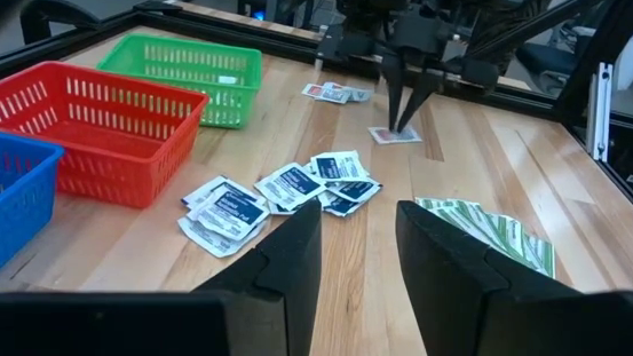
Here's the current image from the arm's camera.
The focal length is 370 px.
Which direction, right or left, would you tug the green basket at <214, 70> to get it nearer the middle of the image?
Right
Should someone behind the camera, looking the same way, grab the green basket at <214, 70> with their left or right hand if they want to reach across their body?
Right
